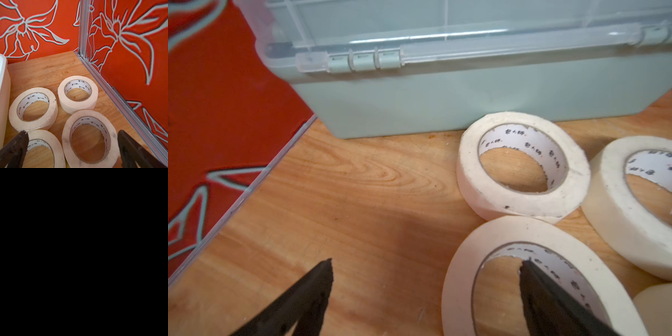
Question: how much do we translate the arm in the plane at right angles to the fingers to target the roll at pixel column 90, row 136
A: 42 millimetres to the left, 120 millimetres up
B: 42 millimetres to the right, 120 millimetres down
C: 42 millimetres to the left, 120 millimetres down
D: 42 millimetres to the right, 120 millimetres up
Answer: B: 42 millimetres to the right, 120 millimetres down

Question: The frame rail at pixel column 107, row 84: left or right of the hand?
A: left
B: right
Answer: B: right

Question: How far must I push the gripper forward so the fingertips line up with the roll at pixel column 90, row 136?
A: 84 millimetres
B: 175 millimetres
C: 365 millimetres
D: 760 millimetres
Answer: A: 84 millimetres

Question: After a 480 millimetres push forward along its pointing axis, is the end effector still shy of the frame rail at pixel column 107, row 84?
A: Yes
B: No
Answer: B: No

